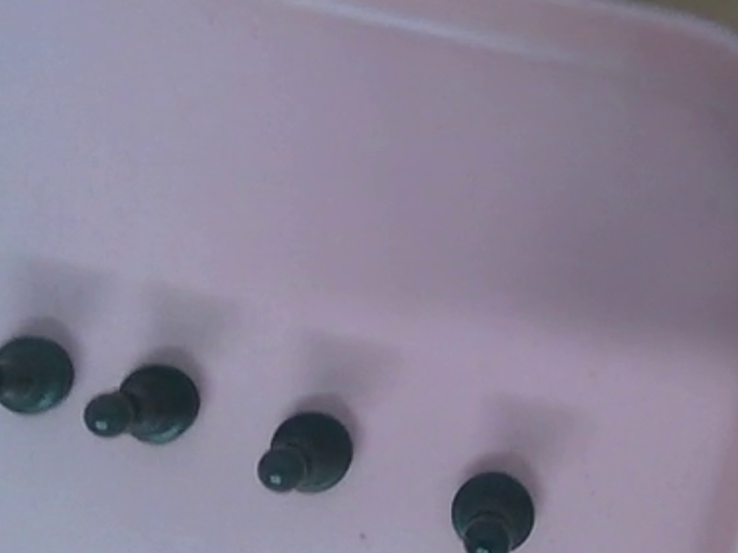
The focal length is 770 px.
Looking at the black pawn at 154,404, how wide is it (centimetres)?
1.4 cm.
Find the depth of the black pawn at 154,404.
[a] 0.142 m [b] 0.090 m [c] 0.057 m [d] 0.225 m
a
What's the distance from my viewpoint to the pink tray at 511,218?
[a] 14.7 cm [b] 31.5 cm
a
